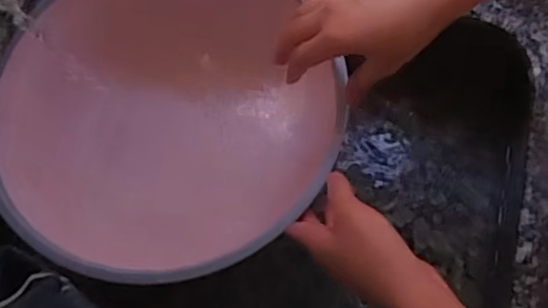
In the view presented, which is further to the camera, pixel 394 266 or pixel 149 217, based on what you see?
pixel 149 217

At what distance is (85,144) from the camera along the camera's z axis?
0.648 metres

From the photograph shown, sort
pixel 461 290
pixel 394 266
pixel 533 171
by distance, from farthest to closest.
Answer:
pixel 461 290
pixel 533 171
pixel 394 266

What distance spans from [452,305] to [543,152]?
0.196 m

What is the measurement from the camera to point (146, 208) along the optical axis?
0.644 meters

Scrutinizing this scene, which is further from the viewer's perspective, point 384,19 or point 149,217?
point 149,217

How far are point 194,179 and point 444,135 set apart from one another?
27.5 cm

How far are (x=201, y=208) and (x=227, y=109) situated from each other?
111mm

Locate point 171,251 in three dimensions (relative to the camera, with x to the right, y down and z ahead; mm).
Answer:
(-100, 94, 630)

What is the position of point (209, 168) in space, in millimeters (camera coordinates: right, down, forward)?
(-68, 14, 669)

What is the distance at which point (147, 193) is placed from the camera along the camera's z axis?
65.0cm

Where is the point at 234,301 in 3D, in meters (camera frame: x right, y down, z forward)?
(-0.038, 0.145, 0.641)

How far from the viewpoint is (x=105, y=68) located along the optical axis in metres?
0.672

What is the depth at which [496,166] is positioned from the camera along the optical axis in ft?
2.150

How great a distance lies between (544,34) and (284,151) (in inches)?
11.31

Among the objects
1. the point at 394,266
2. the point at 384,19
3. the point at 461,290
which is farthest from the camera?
the point at 461,290

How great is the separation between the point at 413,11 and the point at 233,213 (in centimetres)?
31.0

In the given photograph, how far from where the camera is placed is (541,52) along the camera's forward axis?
1.746ft

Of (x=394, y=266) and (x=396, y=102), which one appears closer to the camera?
(x=394, y=266)

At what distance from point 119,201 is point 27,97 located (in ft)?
0.464

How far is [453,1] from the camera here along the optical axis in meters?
0.413

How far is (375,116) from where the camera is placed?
26.51 inches

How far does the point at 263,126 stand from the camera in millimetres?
678
